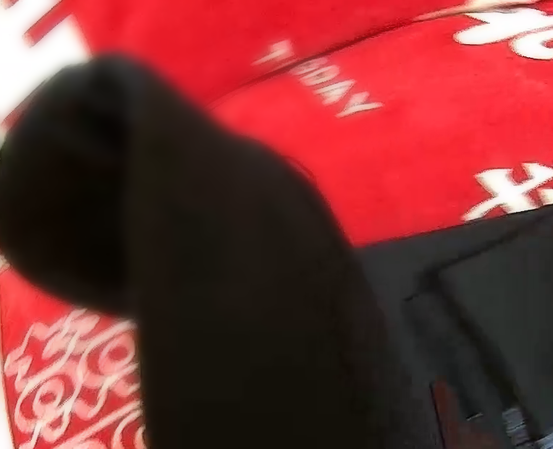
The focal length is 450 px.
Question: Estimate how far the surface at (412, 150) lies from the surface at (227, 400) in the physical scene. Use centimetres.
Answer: 35.4 cm.

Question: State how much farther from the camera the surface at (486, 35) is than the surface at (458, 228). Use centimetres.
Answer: 16.5 cm.

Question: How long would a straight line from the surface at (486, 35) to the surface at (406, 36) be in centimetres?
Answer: 9.7 cm.

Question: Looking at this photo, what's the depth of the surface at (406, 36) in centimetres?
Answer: 48.1 cm.

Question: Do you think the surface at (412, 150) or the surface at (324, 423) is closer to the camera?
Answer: The surface at (324, 423).

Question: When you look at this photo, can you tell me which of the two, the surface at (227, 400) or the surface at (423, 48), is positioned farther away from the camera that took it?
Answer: The surface at (423, 48).

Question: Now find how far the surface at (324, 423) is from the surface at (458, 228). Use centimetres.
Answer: 26.4 cm.

